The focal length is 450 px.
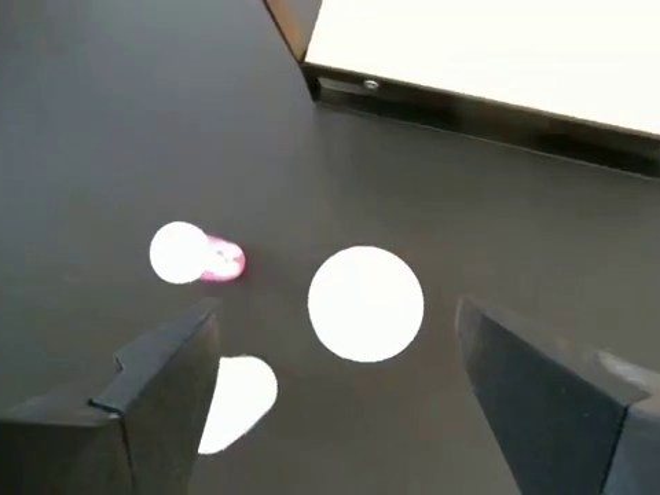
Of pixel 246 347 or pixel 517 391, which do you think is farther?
pixel 246 347

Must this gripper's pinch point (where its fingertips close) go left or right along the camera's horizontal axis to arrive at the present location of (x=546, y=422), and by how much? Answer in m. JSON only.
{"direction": "right", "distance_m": 0.031}

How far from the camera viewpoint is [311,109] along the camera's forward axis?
25.8 centimetres

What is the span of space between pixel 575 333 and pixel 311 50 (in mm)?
188

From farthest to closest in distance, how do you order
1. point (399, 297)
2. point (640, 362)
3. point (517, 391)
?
point (640, 362) > point (399, 297) > point (517, 391)

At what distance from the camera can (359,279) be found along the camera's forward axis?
0.174 metres

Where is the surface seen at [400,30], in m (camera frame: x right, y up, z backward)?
(0.033, 0.102, -0.214)

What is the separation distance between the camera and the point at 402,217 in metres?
0.245

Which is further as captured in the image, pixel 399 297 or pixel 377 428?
pixel 377 428

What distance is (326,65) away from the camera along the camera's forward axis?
0.701ft

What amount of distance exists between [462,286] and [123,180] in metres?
0.209

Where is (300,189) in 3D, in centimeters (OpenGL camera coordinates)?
(-1.7, 3.3, -25.5)

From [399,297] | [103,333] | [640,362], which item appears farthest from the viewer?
[103,333]

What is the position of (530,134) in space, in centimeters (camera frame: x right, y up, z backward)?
(9.9, 5.6, -22.8)

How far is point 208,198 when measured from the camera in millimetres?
263

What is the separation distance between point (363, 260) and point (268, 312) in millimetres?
95

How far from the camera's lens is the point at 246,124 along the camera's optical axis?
26.4 cm

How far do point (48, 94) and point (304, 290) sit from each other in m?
0.216

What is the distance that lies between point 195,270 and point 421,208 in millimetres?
122

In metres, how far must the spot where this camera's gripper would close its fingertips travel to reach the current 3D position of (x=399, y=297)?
0.065

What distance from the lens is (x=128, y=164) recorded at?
0.273 m

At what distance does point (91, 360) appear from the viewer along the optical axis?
26.4 cm

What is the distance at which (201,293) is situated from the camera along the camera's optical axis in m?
0.258

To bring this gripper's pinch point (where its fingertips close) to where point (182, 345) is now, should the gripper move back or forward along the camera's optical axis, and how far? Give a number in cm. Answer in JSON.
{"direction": "back", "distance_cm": 3.0}

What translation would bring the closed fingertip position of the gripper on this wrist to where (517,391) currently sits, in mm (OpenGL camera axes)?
(29, -8, 25)

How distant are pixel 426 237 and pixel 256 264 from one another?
0.311ft

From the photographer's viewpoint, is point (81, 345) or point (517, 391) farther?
point (81, 345)
